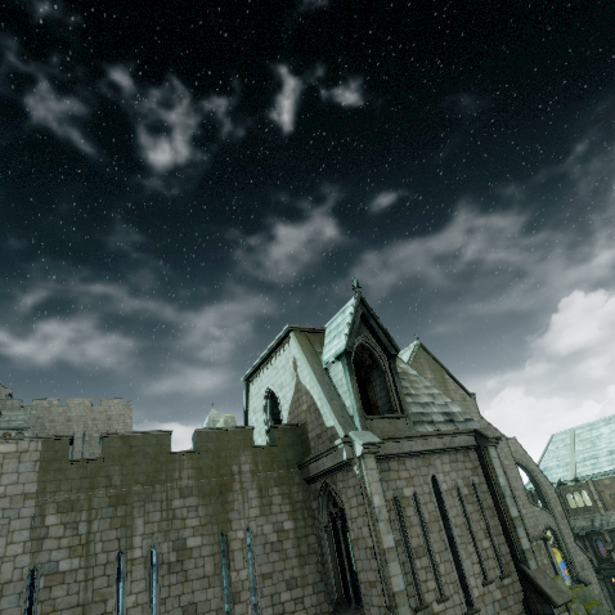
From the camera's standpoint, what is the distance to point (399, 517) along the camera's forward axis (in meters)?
14.1

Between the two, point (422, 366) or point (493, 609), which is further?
point (422, 366)

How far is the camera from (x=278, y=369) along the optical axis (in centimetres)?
2034

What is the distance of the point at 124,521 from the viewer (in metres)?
13.3

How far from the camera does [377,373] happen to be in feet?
59.4

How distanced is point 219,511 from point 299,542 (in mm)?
3375

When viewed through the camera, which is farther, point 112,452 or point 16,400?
point 16,400

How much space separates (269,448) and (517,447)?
35.6m

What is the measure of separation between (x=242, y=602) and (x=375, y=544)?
506 cm

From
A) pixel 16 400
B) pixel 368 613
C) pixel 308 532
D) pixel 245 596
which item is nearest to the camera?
pixel 368 613

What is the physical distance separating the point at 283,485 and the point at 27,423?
37.4 metres

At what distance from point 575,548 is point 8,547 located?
46942 millimetres

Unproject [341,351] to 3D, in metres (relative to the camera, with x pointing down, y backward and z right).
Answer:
(1.91, -16.37, 1.42)

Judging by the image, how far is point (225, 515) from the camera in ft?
48.2

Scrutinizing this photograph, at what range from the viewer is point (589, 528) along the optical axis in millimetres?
42105

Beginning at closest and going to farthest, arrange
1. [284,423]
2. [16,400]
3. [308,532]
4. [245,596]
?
[245,596] < [308,532] < [284,423] < [16,400]

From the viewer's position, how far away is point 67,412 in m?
46.3

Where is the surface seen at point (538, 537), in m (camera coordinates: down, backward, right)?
(21.75, -35.63, 21.71)

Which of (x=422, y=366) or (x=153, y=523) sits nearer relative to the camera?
(x=153, y=523)

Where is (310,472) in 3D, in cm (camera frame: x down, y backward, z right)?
(679, -1614, 17)

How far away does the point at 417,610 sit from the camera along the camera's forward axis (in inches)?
487

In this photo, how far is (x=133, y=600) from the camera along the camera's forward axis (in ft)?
40.3

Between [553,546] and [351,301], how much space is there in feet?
121
